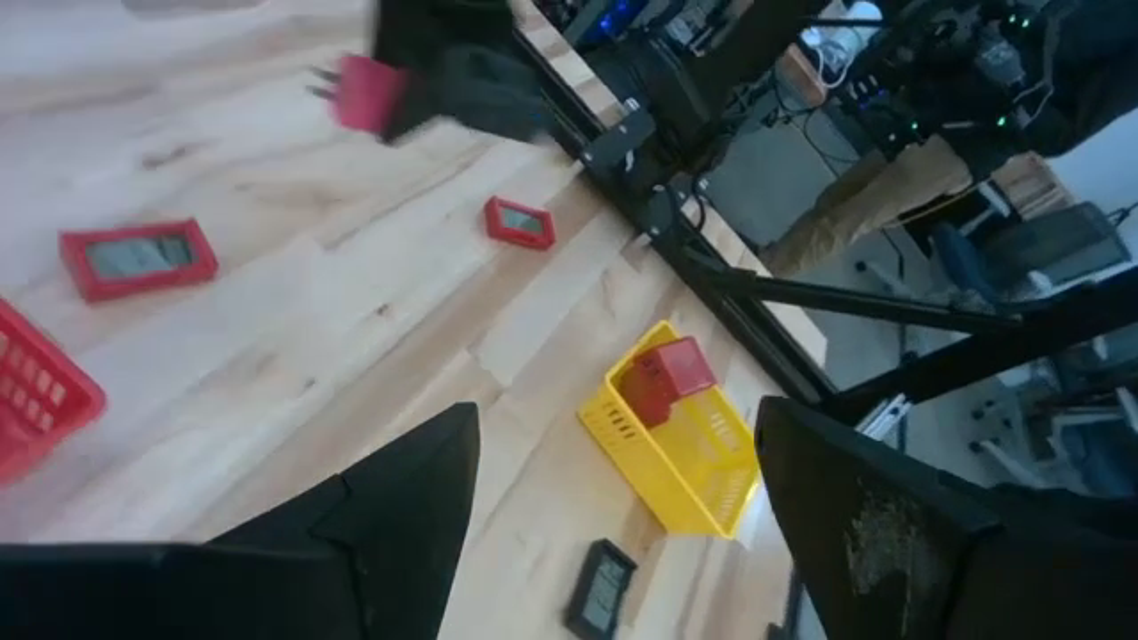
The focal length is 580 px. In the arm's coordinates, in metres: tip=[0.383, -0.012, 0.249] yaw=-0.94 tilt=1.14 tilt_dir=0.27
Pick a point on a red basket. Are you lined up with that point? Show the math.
Red basket: at (54, 400)
Where the gripper would land, going straight down: (265, 635)
Gap right in the image ≈ -0.116 m
Gap up in the image ≈ 0.071 m
Image right, in the arm's axes = (cos(yaw), sin(yaw)) = (cos(-0.94), sin(-0.94)) = (0.590, -0.808)
Image up, in the arm's axes = (-sin(yaw), cos(yaw)) = (0.808, 0.590)
Move = gap right × image right + gap up × image up = -0.116 × (0.590, -0.808) + 0.071 × (0.808, 0.590) = (-0.011, 0.136) m
Goal = tip + move = (0.383, -0.012) + (-0.011, 0.136) = (0.372, 0.124) m
Length of the move = √((-0.011)² + 0.136²) = 0.136 m
Lined up (within 0.02 m)? 0.136 ≥ 0.02, so no
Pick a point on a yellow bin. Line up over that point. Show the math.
Yellow bin: at (673, 472)
Where the gripper would land, going straight down: (265, 635)
Gap right in the image ≈ 0.230 m
Gap up in the image ≈ 0.124 m
Image right, in the arm's axes = (cos(yaw), sin(yaw)) = (cos(-0.94), sin(-0.94)) = (0.590, -0.808)
Image up, in the arm's axes = (-sin(yaw), cos(yaw)) = (0.808, 0.590)
Move = gap right × image right + gap up × image up = 0.230 × (0.590, -0.808) + 0.124 × (0.808, 0.590) = (0.236, -0.113) m
Goal = tip + move = (0.383, -0.012) + (0.236, -0.113) = (0.619, -0.125) m
Length of the move = √(0.236² + (-0.113)²) = 0.262 m
Already lined up (within 0.02 m)? 0.262 ≥ 0.02, so no
